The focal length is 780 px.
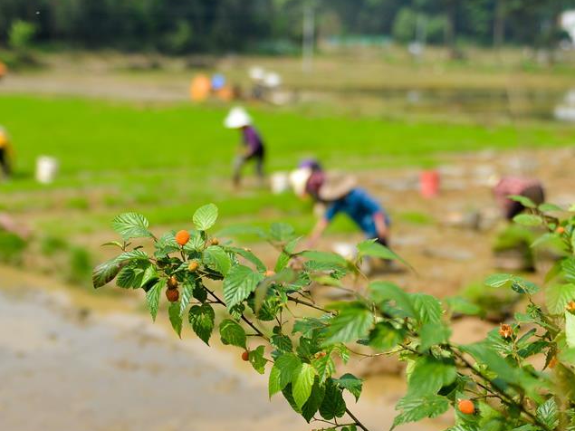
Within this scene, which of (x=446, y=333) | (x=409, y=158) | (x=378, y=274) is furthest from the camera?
(x=409, y=158)

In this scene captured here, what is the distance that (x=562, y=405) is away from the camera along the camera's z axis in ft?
5.57

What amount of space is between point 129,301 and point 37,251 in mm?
2135

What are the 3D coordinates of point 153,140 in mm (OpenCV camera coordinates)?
(-3243, -1807, 18934)

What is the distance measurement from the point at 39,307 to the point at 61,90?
91.7 feet

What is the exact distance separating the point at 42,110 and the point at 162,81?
20046 mm

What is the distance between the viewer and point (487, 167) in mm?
15529

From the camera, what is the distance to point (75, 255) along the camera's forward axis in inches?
336

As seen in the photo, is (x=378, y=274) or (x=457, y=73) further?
(x=457, y=73)

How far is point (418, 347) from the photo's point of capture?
5.17ft

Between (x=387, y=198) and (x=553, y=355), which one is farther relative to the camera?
(x=387, y=198)

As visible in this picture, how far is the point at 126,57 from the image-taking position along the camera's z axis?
182ft

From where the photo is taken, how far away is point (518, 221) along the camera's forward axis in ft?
7.73

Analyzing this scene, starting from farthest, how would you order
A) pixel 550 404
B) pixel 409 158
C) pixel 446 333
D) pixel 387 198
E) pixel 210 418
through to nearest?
pixel 409 158
pixel 387 198
pixel 210 418
pixel 550 404
pixel 446 333

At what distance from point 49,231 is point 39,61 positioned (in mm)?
40855

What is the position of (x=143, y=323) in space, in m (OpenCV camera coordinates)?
(-1.35, 1.01, 7.27)

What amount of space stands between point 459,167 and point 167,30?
47.7 m

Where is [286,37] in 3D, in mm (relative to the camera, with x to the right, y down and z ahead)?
(-72, -15943, 70034)

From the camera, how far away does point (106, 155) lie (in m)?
16.5

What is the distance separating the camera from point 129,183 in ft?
43.9

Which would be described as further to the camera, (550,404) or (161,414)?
(161,414)

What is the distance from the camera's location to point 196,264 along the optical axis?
5.96 feet

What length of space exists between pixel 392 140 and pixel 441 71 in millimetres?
43322
